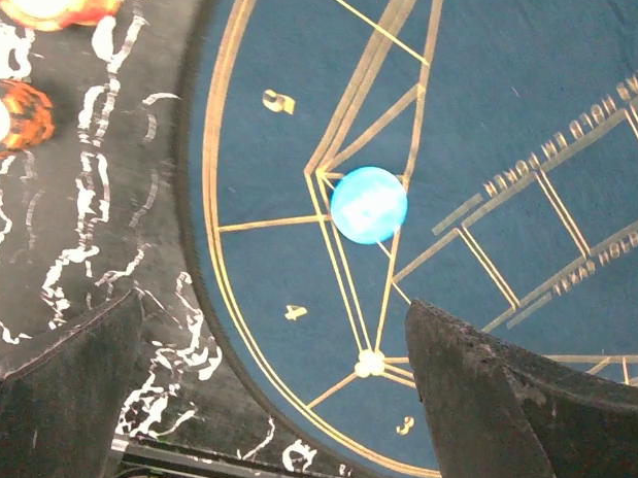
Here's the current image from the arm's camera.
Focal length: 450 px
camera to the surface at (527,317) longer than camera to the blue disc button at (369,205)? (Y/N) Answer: Y
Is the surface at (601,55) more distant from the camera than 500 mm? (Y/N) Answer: N
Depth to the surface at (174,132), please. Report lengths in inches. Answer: I'd say 10.6 in.
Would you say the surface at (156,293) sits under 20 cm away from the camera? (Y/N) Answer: N
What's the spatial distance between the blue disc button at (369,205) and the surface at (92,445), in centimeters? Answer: Around 22.5 cm.
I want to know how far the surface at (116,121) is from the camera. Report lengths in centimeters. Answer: It's roughly 26.3 cm from the lens.
